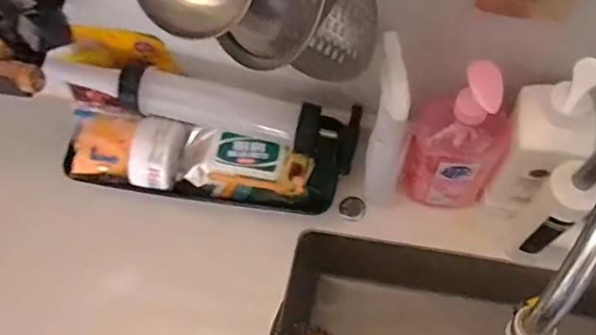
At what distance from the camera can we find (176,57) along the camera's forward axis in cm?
70.5

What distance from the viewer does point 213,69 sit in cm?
73.9

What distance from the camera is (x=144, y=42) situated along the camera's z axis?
69.4 centimetres

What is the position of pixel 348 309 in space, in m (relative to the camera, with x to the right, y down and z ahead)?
(0.088, 0.240, 0.854)

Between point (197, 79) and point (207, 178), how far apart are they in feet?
0.436

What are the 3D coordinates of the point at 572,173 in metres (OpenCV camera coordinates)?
(0.272, 0.005, 0.482)

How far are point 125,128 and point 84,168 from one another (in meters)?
0.073

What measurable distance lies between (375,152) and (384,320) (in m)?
0.368

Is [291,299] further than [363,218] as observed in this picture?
Yes

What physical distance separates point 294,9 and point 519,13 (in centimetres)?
20.4

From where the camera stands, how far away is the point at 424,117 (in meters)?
0.583

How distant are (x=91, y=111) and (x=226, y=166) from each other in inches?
7.06

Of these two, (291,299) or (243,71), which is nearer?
(243,71)

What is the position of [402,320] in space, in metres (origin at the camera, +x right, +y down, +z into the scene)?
(0.175, 0.254, 0.826)

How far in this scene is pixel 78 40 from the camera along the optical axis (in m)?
0.695

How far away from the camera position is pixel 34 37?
21.55 inches

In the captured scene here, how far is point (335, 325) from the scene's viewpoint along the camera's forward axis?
0.861 metres

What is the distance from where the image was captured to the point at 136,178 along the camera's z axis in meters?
0.703

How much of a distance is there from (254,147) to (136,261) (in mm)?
707

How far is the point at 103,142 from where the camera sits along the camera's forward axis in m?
0.716
